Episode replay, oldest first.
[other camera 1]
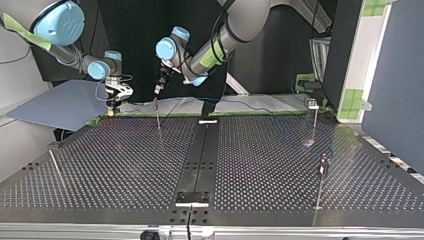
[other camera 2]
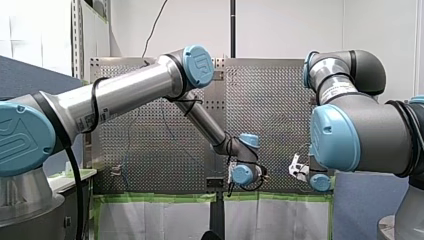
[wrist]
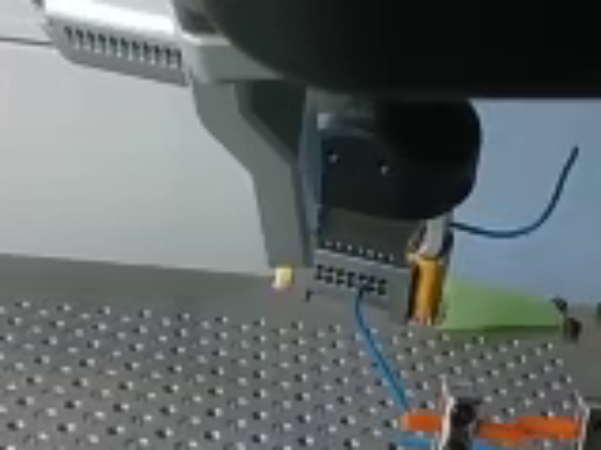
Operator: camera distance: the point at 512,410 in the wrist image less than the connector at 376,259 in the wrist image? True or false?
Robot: false
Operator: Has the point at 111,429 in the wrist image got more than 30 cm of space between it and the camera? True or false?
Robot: true
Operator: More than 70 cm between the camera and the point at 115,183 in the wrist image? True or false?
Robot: true
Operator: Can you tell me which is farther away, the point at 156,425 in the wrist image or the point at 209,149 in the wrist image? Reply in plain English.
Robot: The point at 209,149 in the wrist image is further.
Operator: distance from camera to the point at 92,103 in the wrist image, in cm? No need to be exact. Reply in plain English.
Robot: Roughly 110 cm from the viewpoint.
